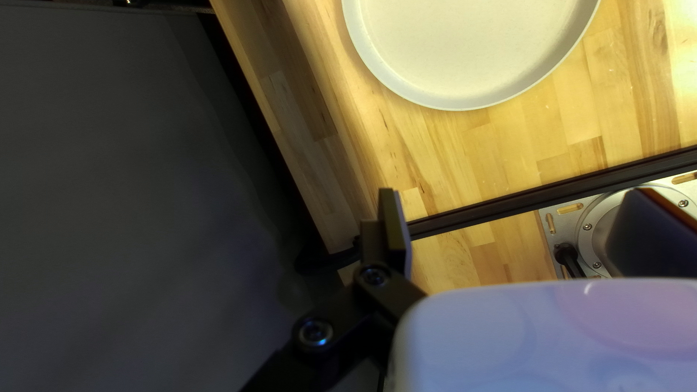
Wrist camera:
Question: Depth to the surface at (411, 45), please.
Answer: I'd estimate 42.8 cm.

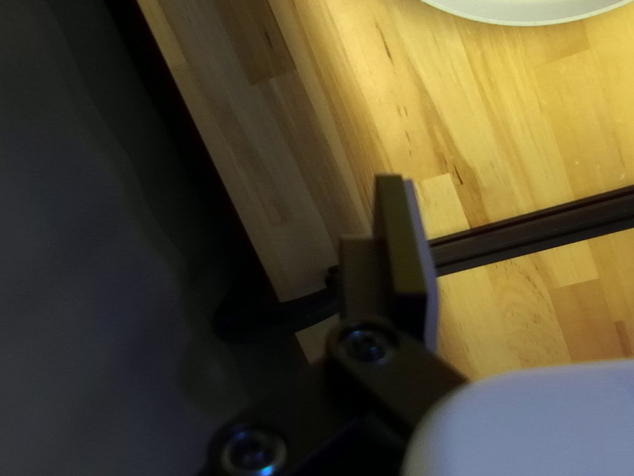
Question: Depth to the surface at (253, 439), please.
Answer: I'd estimate 9.5 cm.

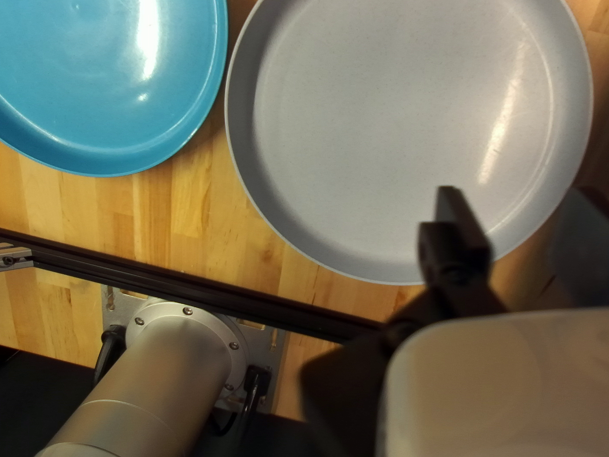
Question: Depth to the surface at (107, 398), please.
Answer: I'd estimate 34.4 cm.

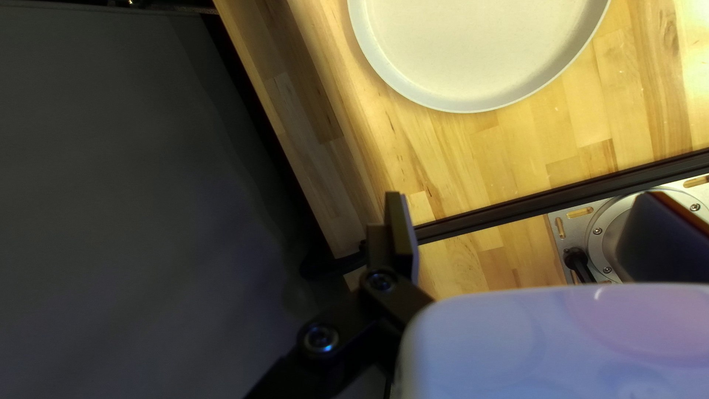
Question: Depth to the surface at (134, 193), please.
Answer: I'd estimate 40.1 cm.

